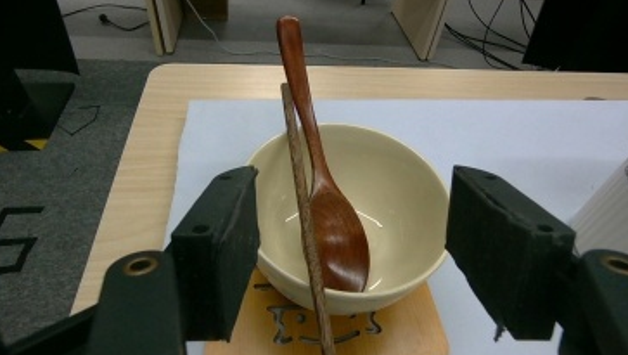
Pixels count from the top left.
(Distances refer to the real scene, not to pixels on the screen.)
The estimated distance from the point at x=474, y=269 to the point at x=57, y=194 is 124.2 cm.
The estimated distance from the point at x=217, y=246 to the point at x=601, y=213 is 28.5 cm.
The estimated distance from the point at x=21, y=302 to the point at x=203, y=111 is 82.9 cm.
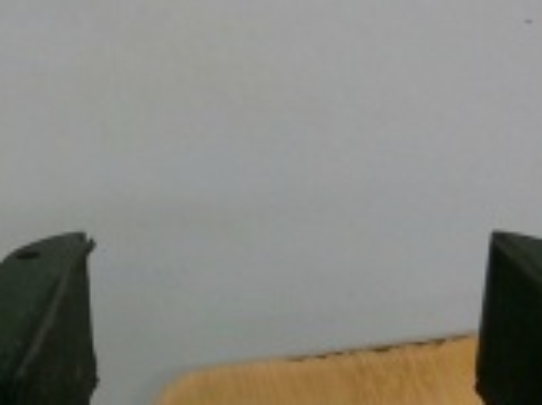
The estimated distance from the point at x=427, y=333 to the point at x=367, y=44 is 10.7 cm.
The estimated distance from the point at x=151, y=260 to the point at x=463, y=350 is 7.4 cm.
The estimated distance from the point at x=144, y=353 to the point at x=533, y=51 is 17.7 cm.
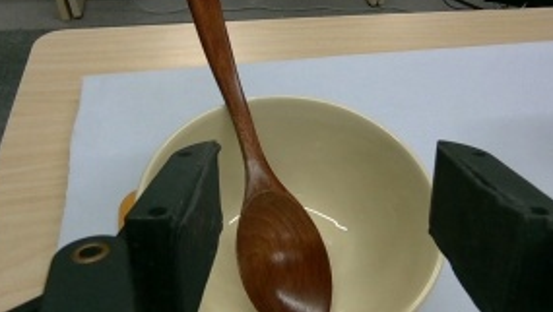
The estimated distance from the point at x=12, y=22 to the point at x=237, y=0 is 82.8 cm.
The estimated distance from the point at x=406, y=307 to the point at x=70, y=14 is 171.1 cm.
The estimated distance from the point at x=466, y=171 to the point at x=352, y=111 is 12.0 cm.
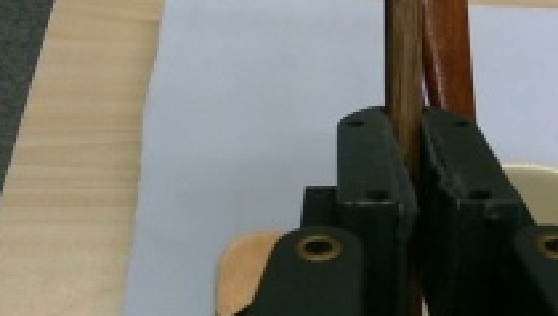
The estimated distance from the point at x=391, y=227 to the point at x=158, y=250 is 14.6 cm.
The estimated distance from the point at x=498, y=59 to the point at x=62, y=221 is 19.7 cm.
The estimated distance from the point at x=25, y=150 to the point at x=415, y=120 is 19.4 cm.
